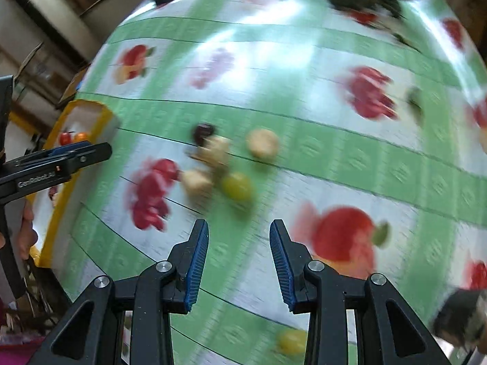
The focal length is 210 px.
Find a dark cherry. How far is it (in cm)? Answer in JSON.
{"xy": [203, 129], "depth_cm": 21.7}
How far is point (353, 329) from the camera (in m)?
0.125
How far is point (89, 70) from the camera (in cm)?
37.0
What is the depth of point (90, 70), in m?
0.370
